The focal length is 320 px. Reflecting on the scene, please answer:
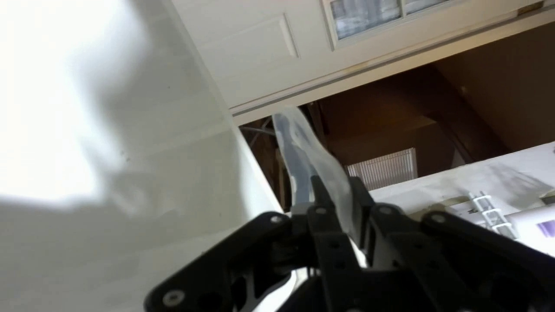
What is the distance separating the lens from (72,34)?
183 mm

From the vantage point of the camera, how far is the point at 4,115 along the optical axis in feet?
0.434

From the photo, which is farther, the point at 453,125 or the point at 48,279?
the point at 453,125

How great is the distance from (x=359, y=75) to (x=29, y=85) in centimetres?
156.5

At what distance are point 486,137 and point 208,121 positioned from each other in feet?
12.832

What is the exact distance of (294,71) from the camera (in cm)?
156.3

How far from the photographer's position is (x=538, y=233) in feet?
1.408

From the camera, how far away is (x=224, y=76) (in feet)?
5.153

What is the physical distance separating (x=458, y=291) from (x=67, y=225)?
6.09 inches

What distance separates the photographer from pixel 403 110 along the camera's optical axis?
4050mm

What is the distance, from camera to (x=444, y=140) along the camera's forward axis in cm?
389.9

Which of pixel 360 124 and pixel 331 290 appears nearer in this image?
pixel 331 290

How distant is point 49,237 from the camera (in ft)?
0.442

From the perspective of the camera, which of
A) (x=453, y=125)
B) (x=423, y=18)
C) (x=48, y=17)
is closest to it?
(x=48, y=17)

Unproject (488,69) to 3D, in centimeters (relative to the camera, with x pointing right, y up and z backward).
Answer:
(195.6, 84.0, -299.2)

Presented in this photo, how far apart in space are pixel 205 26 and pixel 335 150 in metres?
2.930

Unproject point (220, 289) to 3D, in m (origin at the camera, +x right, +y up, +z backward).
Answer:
(-0.016, -0.036, -0.087)

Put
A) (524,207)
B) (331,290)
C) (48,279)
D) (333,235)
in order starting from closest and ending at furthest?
1. (331,290)
2. (333,235)
3. (48,279)
4. (524,207)

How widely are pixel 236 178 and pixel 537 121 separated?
121.12 inches

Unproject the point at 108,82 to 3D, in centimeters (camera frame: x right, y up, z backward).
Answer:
(-10.8, 4.8, -20.0)

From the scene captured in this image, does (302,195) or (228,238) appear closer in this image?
(228,238)

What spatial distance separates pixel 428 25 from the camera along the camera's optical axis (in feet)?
4.747

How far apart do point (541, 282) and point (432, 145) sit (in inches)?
171.10
